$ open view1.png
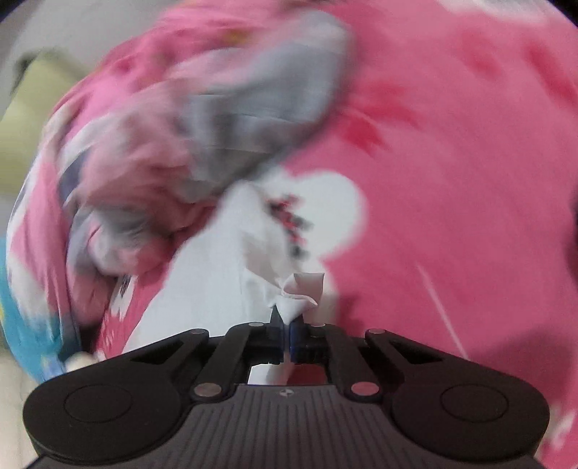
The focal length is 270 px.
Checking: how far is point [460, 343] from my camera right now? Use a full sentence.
Seen from the camera, point [460, 343] lies at a depth of 128 millimeters.
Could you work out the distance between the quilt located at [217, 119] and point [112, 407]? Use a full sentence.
distance from the quilt located at [217, 119] to point [112, 407] is roughly 273 millimeters
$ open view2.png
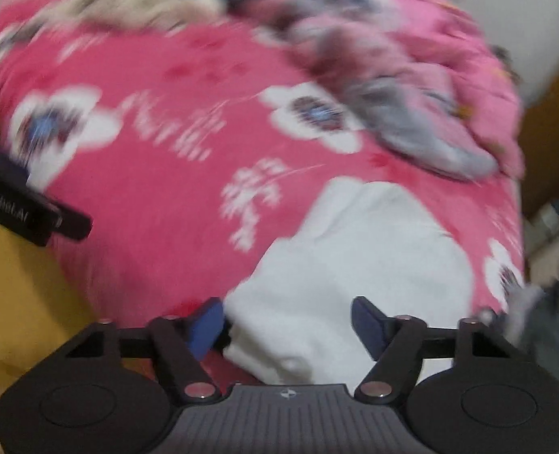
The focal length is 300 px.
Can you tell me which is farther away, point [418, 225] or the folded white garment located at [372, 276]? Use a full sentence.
Of the two, point [418, 225] and the folded white garment located at [372, 276], the farther is point [418, 225].
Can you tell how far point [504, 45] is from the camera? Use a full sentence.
Relative to the camera, point [504, 45] sits at a depth of 1505 millimeters.
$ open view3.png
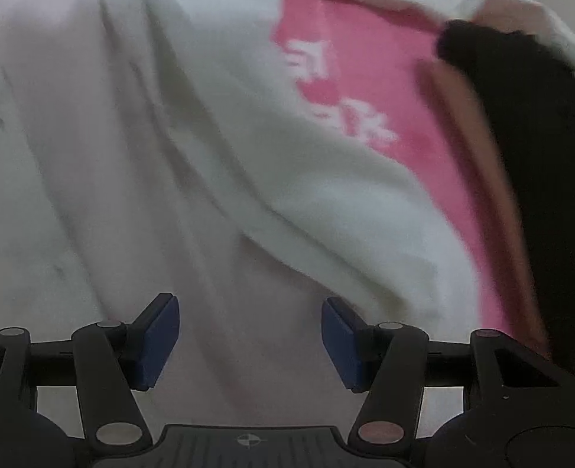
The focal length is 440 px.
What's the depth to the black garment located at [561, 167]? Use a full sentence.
Relative to the camera, the black garment located at [561, 167] sits at a depth of 291 millimeters.
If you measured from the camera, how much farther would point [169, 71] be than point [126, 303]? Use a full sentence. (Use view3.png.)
The depth of point [169, 71] exceeds that of point [126, 303] by 29 millimeters.
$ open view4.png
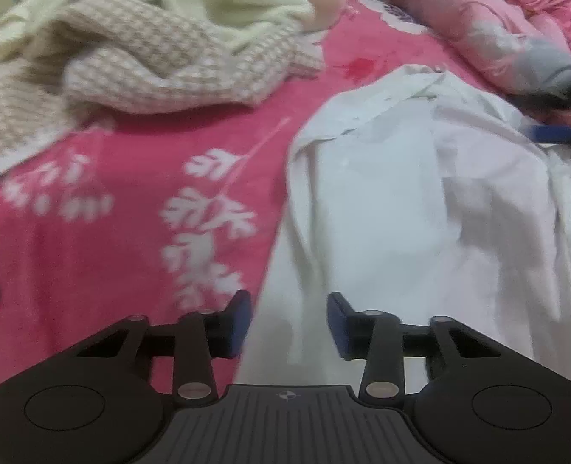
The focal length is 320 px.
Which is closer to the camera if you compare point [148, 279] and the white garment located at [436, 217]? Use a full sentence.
Comparing point [148, 279] with the white garment located at [436, 217], the nearer to the camera is point [148, 279].
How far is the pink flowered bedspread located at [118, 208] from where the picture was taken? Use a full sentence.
The distance between the lens and the pink flowered bedspread located at [118, 208] is 216 millimeters.
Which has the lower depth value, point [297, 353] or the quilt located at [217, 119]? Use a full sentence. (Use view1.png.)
Looking at point [297, 353] and the quilt located at [217, 119], what sits nearer the lens is point [297, 353].
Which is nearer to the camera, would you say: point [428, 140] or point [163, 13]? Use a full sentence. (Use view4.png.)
Of point [428, 140] and point [163, 13], nearest the camera position is point [163, 13].
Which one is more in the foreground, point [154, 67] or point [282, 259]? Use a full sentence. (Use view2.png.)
Of the two, point [154, 67] and point [282, 259], the one nearest the camera is point [282, 259].
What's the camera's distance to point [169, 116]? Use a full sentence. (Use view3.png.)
The distance from the camera to point [169, 116] comes out to 206 millimeters.
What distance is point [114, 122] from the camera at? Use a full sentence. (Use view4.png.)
The range from the camera to point [114, 122] is 247 millimeters.
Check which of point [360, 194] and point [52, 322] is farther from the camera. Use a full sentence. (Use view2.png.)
Of point [360, 194] and point [52, 322], the one sitting further away is point [52, 322].
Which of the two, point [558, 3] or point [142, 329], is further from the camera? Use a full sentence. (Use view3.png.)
Of the two, point [558, 3] and point [142, 329], the farther is point [558, 3].
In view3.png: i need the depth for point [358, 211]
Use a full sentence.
Along the camera's viewing axis, point [358, 211] is 215 millimeters out.
